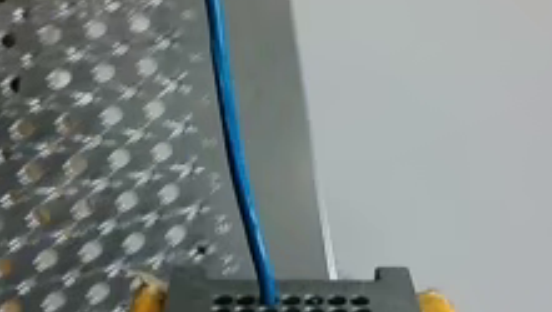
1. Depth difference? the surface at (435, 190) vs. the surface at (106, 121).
0.057 m.
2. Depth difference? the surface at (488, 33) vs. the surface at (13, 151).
0.069 m.
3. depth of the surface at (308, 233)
0.365 m.
